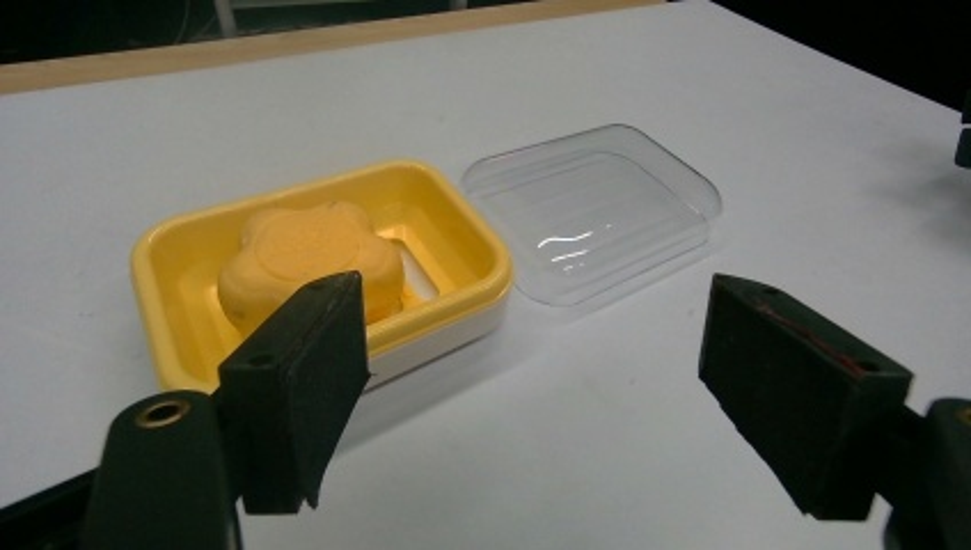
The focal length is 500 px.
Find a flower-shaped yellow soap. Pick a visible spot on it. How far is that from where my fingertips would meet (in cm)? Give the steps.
Where the fingertips would meet: pixel (528, 308), depth: about 11.4 cm
Flower-shaped yellow soap: pixel (301, 246), depth: about 17.8 cm
Ahead = object depth - fingertip depth = 17.8 - 11.4 = 6.4 cm
Right of the fingertips: about -7.6 cm
Down from the fingertips: about -1.8 cm
Distance = sqrt(ahead^2 + right^2 + down^2) = sqrt(6.4^2 + (-7.6)^2 + (-1.8)^2) = 10.1 cm
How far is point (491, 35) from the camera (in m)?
0.44
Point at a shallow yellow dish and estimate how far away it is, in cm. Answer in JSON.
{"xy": [422, 216], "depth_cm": 24.1}
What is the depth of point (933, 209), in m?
0.33
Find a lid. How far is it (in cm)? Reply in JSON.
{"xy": [598, 207], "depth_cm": 28.6}
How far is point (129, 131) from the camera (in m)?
0.29
